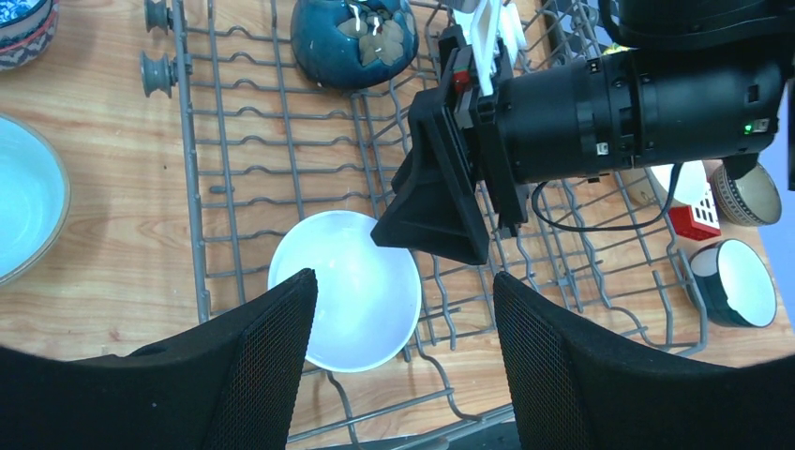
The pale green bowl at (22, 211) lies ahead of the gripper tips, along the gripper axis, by 8.4 centimetres.
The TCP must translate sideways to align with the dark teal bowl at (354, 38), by 4.6 centimetres left.
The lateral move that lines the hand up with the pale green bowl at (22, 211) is 24.0 centimetres left.
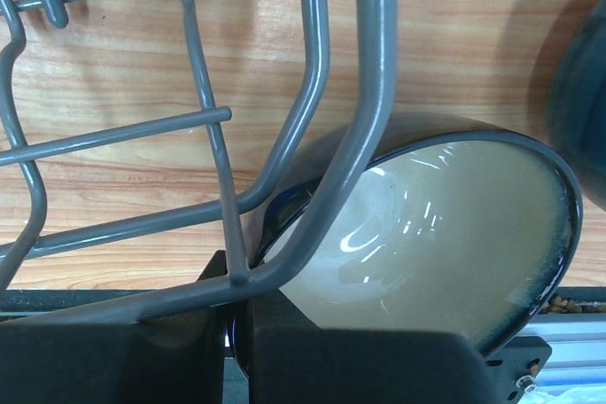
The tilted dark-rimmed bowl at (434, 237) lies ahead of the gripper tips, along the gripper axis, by 1.2 centimetres.
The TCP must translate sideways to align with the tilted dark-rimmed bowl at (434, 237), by 8.0 centimetres right.
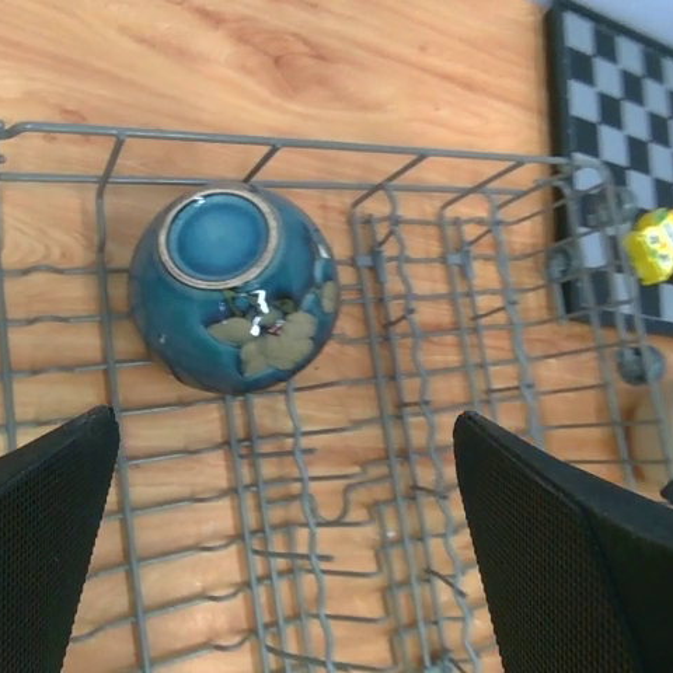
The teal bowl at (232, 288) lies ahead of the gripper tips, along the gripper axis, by 12.4 centimetres.
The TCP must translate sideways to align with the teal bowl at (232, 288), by 2.7 centimetres left.
